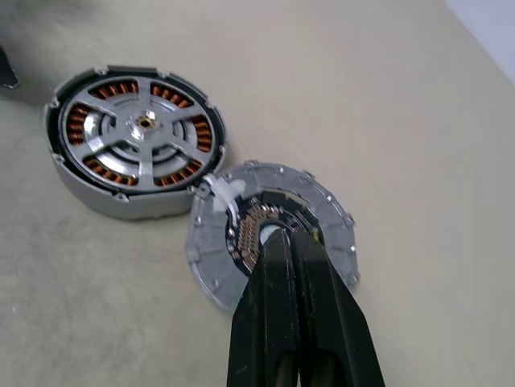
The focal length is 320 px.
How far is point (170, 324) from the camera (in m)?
0.144
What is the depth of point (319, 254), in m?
0.080
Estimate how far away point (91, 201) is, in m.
0.150
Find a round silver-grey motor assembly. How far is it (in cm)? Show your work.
Location: (242, 205)
Endpoints: (185, 248), (345, 212)
Span in the image = √((345 − 185)² + (248 − 212)²) = 164 px
True span ≈ 7.5 cm
Depth = focal length × true span ÷ span in the image = 320 × 7.5 ÷ 164 = 14.6 cm
